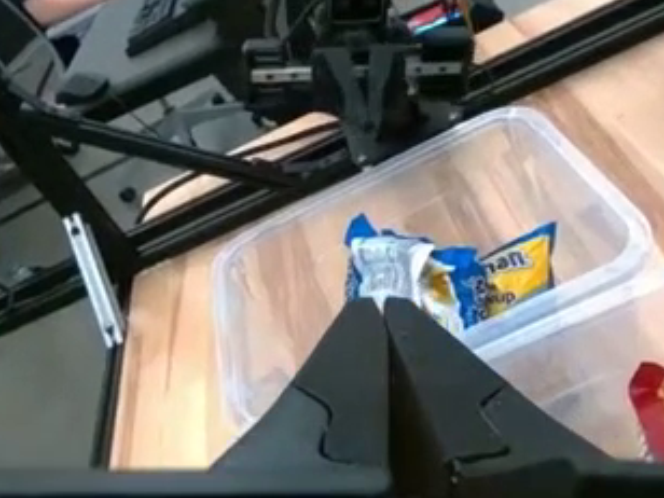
Q: Depth of the spot at (x=11, y=313) from the viewer (centimeters)?
A: 93.4
Q: How far off is the spot at (x=167, y=307) from whoever took this picture (centimeters)?
A: 79.2
Q: Say the depth of the spot at (x=563, y=205). In centimeters, please.
A: 49.2
Q: What's the distance from my viewpoint to the spot at (x=134, y=374) (centimeters)?
A: 72.9
Q: Work out how far the spot at (x=151, y=35) is from the spot at (x=167, y=307). In centimeters, please.
A: 75.9
Q: Is the spot at (x=626, y=126) more than 35 cm from where the picture was taken? Write 1 for yes and 0 for no.
A: 1
Q: I want to know how far the spot at (x=11, y=313) is from the spot at (x=134, y=374). In centimeters, please.
A: 31.0
